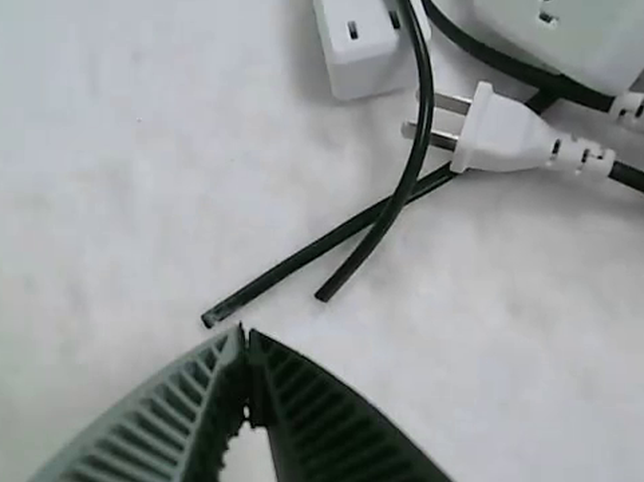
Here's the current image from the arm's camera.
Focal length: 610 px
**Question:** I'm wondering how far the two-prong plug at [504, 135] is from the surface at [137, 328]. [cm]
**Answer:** about 10.1 centimeters

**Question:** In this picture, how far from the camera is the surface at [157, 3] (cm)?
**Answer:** about 17.7 centimeters

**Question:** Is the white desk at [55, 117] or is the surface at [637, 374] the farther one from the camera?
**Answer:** the white desk at [55, 117]

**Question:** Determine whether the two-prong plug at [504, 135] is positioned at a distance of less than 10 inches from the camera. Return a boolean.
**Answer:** true

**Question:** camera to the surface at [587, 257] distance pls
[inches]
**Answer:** about 5.8 inches

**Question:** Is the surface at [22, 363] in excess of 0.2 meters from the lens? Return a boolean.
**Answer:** false

